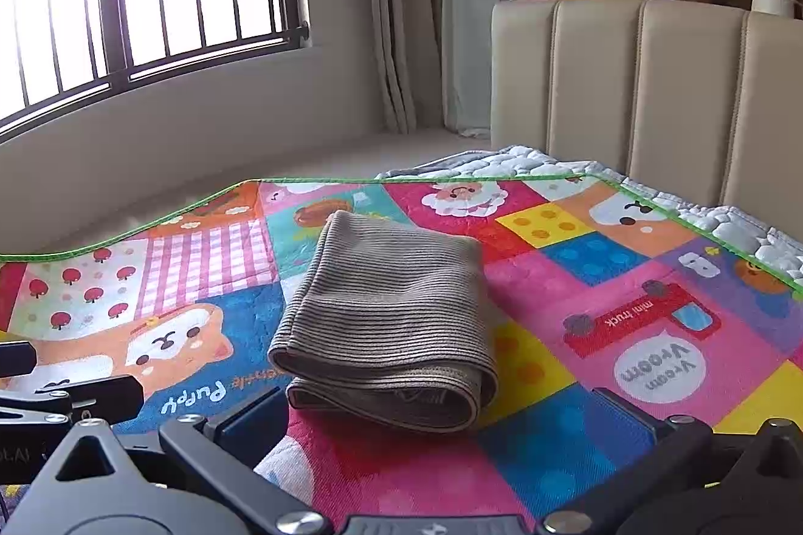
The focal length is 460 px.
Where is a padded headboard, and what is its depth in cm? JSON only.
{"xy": [704, 78], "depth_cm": 56.6}
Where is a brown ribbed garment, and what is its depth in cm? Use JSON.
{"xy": [389, 331], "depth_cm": 33.4}
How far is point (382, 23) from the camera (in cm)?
142.2
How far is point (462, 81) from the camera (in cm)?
150.6
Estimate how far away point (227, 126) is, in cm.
133.9
